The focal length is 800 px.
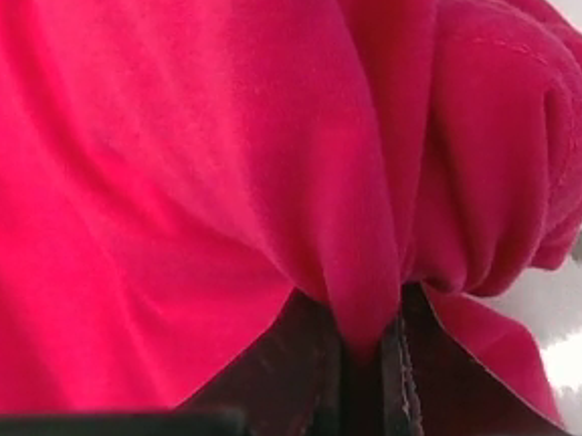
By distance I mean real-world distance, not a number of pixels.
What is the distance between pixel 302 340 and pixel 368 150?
0.027 meters

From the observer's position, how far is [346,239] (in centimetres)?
10.9

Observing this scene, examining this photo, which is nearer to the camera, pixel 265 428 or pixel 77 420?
pixel 77 420

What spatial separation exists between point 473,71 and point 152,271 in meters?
0.069

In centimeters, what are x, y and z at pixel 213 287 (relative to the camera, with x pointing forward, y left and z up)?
(14.6, 1.4, -1.2)

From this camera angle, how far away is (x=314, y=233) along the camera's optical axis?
0.112m

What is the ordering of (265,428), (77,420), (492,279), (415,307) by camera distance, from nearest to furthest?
(77,420)
(265,428)
(415,307)
(492,279)

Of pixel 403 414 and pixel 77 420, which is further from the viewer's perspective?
pixel 403 414

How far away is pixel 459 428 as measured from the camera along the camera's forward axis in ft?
0.242

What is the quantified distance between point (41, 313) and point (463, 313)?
0.302ft

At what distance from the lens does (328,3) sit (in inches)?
4.24

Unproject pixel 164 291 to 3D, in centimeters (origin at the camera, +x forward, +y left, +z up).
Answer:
(15.2, 2.3, -1.4)

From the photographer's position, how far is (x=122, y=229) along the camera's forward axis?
0.147 m

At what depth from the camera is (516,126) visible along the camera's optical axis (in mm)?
123

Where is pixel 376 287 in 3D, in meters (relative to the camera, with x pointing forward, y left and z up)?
(0.110, -0.012, -0.010)

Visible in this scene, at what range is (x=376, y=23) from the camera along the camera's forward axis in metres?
0.117

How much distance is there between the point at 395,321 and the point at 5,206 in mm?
104

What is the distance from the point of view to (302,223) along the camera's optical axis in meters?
0.112

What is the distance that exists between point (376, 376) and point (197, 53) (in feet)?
0.164

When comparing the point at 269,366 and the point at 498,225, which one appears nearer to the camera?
the point at 269,366

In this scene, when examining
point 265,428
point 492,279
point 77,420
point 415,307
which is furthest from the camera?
point 492,279

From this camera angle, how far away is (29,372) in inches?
7.11
